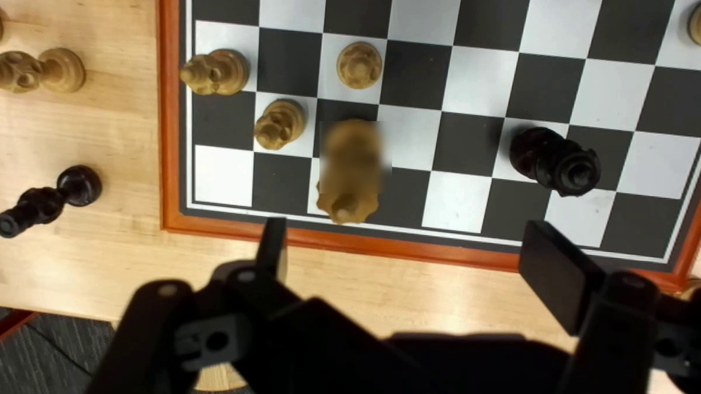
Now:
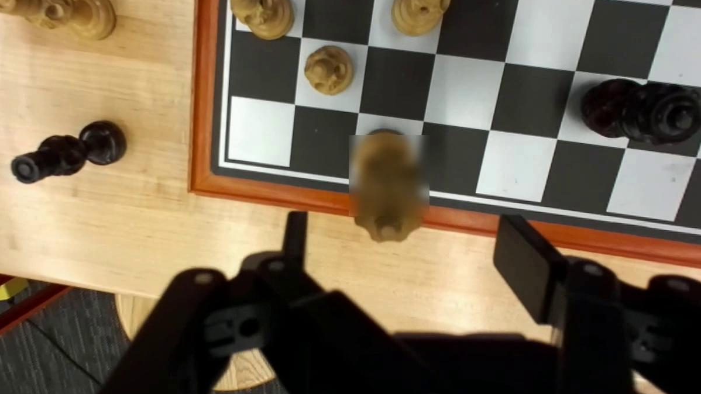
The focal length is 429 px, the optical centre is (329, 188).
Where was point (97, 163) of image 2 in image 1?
[76, 205]
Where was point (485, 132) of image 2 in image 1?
[427, 173]
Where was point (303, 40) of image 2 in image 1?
[258, 94]
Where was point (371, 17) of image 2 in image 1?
[318, 72]
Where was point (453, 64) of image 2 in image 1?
[394, 114]
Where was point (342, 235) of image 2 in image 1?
[305, 263]
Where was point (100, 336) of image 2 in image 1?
[98, 336]
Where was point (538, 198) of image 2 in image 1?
[477, 230]
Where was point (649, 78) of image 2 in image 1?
[570, 122]
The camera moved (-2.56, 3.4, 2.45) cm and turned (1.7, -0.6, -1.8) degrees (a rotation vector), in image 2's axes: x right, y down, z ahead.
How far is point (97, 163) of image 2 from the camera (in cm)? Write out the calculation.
Match in image 1: (76, 205)
Lens distortion: small
With the camera's turn undone = (76, 205) rotated by (-1.7, 0.6, 1.8) degrees = (81, 210)
Shift in y = 210 - 163 = 47 px
Pixels from centre = 210 - 188 = 22 px
Depth = (focal length * move down - pixels from centre * move ahead) / shift = (429 * 3.4 - 22 * 2.45) / 47 = (1458.6 - 53.9) / 47 = 1404.7 / 47 = 29.9 cm
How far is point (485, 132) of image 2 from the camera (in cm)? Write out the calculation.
Match in image 1: (427, 173)
Lens distortion: small
With the camera's turn undone = (427, 173) rotated by (-1.7, 0.6, 1.8) degrees = (432, 189)
Shift in y = 189 - 132 = 57 px
Pixels from centre = 189 - 188 = 1 px
Depth = (focal length * move down - pixels from centre * move ahead) / shift = (429 * 3.4 - 1 * 2.45) / 57 = (1458.6 - 2.45) / 57 = 1456.15 / 57 = 25.5 cm
